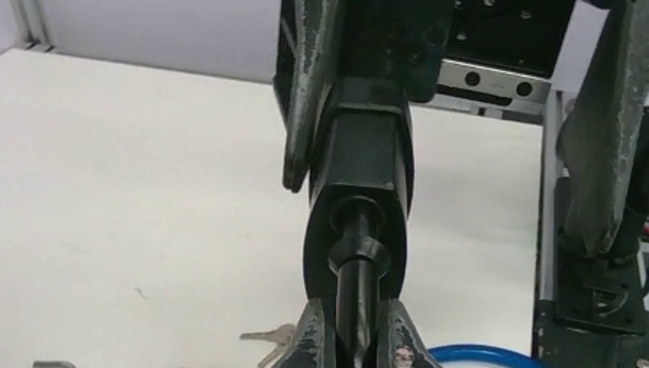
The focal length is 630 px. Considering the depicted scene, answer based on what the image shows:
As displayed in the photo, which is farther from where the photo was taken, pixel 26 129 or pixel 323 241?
pixel 26 129

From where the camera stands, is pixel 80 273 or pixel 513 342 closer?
pixel 513 342

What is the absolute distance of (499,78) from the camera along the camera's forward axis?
233mm

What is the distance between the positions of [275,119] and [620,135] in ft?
1.91

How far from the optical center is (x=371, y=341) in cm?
11.3

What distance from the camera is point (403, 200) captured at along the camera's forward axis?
5.74 inches

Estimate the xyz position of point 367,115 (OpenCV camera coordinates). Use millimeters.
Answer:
(11, -17, 162)

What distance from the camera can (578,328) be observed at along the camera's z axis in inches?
18.21

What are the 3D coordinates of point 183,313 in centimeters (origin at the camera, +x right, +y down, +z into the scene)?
(-10.9, 10.1, 48.6)

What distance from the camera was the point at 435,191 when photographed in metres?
0.61

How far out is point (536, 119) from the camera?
2.424 feet

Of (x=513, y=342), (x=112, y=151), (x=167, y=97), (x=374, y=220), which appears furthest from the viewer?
(x=167, y=97)

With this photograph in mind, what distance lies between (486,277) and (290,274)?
16.4cm

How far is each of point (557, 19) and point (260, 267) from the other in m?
0.36

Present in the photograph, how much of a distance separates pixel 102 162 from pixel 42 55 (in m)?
0.30

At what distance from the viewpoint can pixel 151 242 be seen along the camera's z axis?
0.56 m

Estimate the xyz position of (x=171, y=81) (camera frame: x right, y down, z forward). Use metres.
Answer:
(-0.189, -0.126, 0.806)

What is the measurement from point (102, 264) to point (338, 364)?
471 millimetres

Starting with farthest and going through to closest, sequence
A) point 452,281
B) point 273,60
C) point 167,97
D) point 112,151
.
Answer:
point 273,60 → point 167,97 → point 112,151 → point 452,281

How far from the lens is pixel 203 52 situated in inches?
35.42

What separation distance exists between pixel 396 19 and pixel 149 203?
1.419ft

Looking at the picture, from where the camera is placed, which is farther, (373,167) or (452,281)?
(452,281)

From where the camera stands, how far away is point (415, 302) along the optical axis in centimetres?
49.2
